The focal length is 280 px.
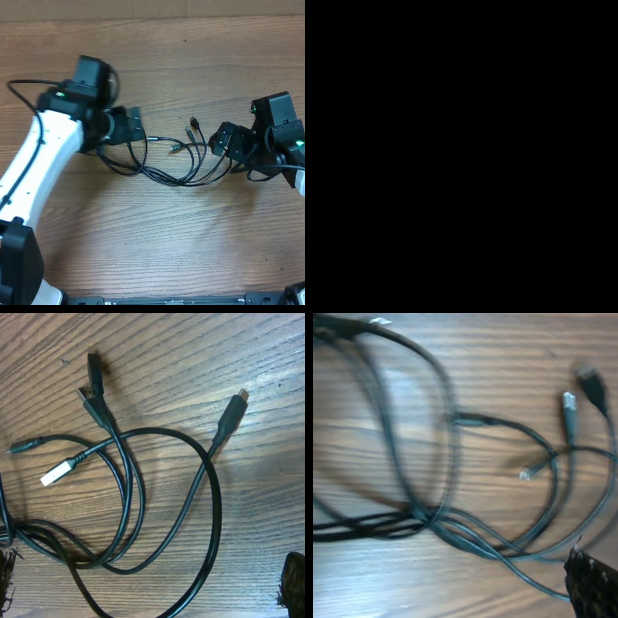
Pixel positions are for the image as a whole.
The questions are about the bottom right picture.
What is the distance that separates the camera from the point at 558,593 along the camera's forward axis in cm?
31.2

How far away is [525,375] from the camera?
0.231 meters

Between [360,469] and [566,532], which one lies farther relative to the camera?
[566,532]

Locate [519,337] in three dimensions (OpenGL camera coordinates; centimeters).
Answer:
(4.2, 10.1, -22.1)

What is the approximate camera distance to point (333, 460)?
0.187m

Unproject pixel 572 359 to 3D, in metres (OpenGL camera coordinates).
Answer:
(0.091, 0.091, -0.246)

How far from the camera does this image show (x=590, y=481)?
11.37 inches

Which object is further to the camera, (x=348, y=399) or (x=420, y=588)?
(x=420, y=588)

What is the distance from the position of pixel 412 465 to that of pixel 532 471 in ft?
0.365

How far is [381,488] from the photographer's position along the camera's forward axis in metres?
0.206

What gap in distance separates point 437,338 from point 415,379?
0.109 ft

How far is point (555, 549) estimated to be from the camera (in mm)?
293

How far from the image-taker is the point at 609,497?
0.305m

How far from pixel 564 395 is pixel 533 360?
4.5 centimetres

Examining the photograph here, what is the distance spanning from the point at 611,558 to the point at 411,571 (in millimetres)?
235

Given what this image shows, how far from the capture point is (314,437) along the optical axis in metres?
0.179

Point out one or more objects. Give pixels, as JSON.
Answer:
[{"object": "cables", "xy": [445, 465]}]

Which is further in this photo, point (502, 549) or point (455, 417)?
point (502, 549)
